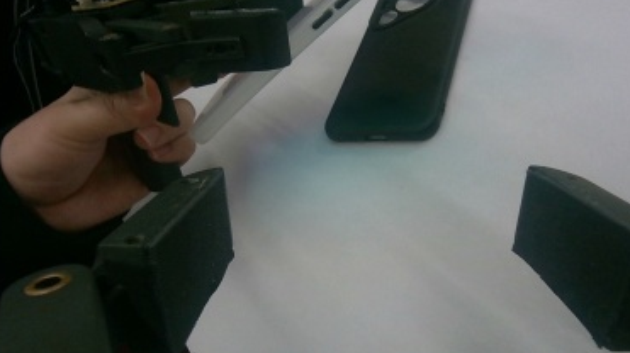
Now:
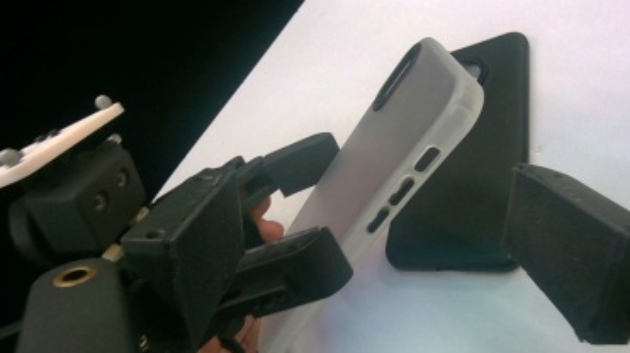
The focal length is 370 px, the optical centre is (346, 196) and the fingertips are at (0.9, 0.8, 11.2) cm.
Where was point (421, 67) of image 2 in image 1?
out of view
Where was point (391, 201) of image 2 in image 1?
[336, 4]
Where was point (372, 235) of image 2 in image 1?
[316, 31]
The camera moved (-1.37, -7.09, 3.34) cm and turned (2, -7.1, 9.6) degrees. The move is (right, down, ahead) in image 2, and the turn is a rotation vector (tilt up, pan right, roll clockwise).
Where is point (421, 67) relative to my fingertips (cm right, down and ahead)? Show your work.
In image 1: out of view, so can't triangulate
Depth ≈ 13.1 cm
Right of the camera = (x − centre x) × depth ÷ focal length = (421 − 346) × 13.1 ÷ 370 = 2.7 cm
Down from the camera = (y − centre y) × depth ÷ focal length = (67 − 196) × 13.1 ÷ 370 = -4.6 cm
Offset = (right, down, depth) − fingertips = (2.7, -4.6, 13.1) − (0.9, 0.8, 11.2) = (1.8, -5.4, 1.9) cm
Would closing now pinch that exact spot? no
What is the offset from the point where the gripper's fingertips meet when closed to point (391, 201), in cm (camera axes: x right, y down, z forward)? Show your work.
In image 1: (336, 4)
Lens distortion: small
Without the rotation = (336, 4) rotated by (-2, 7.1, -9.6) degrees = (351, 21)
Parallax in y = 21 − 201 = -180 px
Pixels from centre = 21 − 196 = -175 px
Depth = (focal length × move down − pixels from centre × move ahead) ÷ parallax = (370 × (-7.09) − (-175) × 3.34) ÷ (-180) = (-2623.3 − (-584.5)) ÷ (-180) = -2038.8 ÷ (-180) = 11.3 cm
Right of the camera = (x − centre x) × depth ÷ focal length = (391 − 346) × 11.3 ÷ 370 = 1.4 cm
Down from the camera = (y − centre y) × depth ÷ focal length = (201 − 196) × 11.3 ÷ 370 = 0.2 cm
Offset = (right, down, depth) − fingertips = (1.4, 0.2, 11.3) − (0.9, 0.8, 11.2) = (0.5, -0.6, 0.1) cm
Would closing now pinch that exact spot? yes
